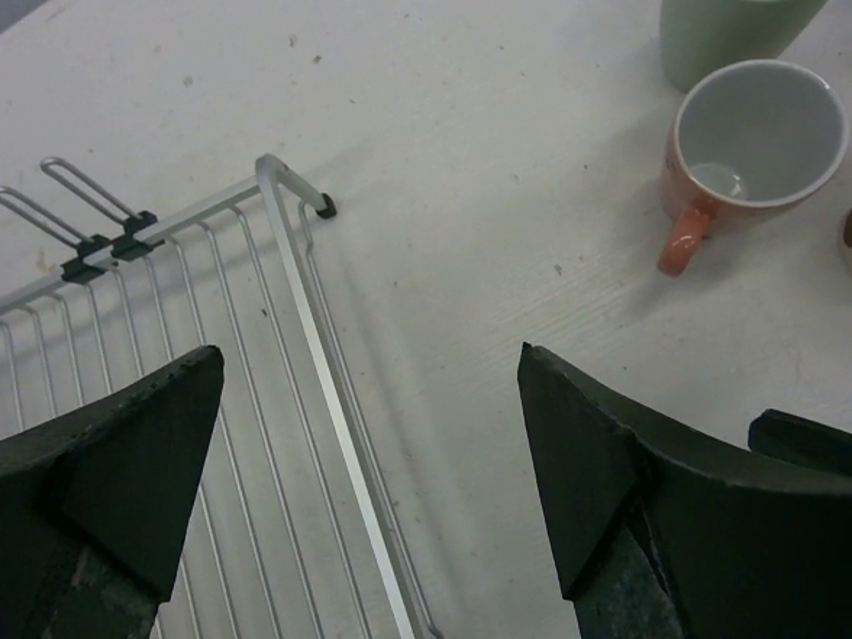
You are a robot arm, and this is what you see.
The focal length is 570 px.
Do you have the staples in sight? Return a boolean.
False
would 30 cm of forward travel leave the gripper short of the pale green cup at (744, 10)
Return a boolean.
False
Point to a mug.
(758, 139)
